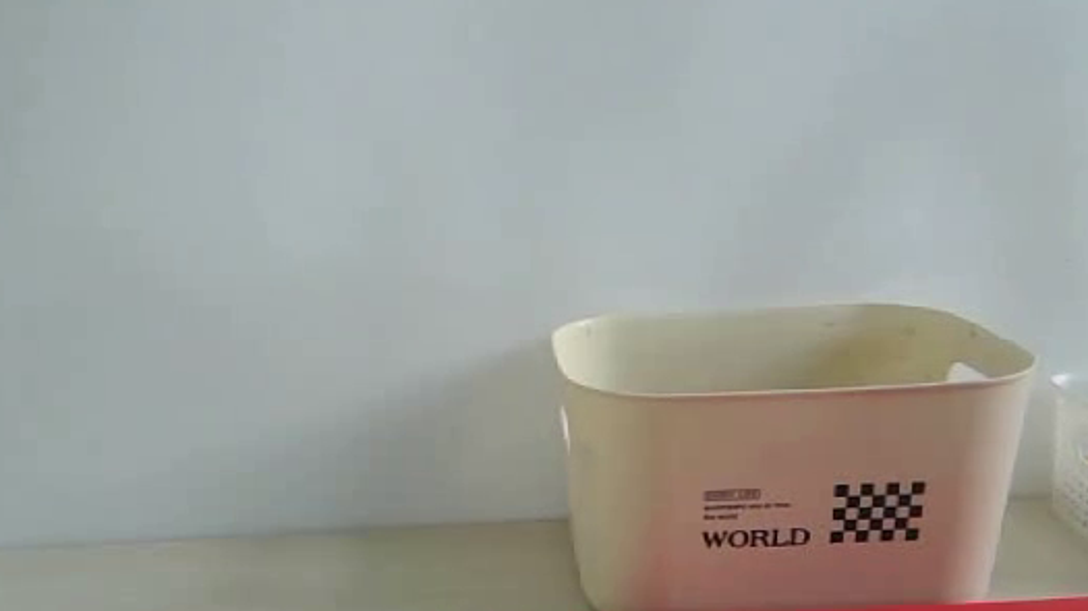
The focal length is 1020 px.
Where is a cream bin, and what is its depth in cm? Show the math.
Pixel: (790, 462)
Endpoints: (567, 470), (1018, 446)
Apparent span = √((1018 - 567)² + (470 - 446)²) = 452 px
Physical span ≈ 23.8 cm
Depth = focal length × physical span / apparent span = 1020 × 23.8 / 452 = 53.7 cm
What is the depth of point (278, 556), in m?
0.690
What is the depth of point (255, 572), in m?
0.669
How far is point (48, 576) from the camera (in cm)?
68.1
